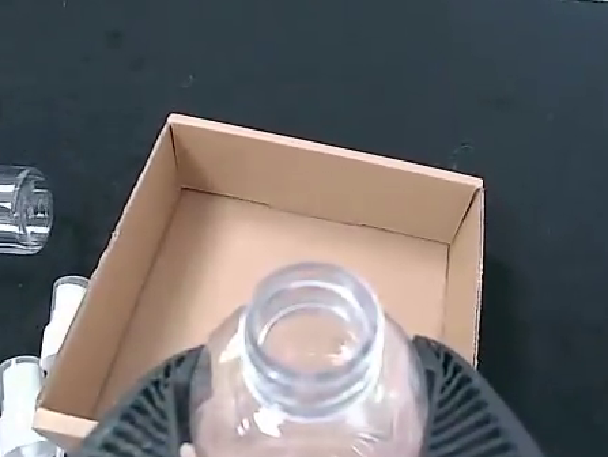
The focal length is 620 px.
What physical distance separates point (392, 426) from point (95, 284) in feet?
0.551

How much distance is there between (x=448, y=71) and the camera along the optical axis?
14.65 inches

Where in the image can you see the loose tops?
(68, 306)

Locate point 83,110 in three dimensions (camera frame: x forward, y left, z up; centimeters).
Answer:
(34.2, 11.8, 6.3)

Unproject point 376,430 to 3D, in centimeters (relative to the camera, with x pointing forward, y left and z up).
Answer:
(10.4, -1.2, -3.5)

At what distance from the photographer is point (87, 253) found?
296 millimetres

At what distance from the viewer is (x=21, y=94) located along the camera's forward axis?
0.347 m

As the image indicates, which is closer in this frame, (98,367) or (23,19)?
(98,367)

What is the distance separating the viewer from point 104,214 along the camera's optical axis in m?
0.306

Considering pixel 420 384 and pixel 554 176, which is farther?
pixel 554 176

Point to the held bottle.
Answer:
(314, 422)

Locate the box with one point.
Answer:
(314,252)

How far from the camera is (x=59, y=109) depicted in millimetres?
342

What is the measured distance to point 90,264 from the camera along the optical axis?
29.4 cm

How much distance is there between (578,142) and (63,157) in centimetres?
28.1

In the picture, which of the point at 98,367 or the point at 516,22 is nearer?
the point at 98,367

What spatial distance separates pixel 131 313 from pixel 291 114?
14.2 cm

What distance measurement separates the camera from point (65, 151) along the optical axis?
32.8 cm

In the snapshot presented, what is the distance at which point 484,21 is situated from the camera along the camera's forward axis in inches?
15.60

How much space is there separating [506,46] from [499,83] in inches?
1.26
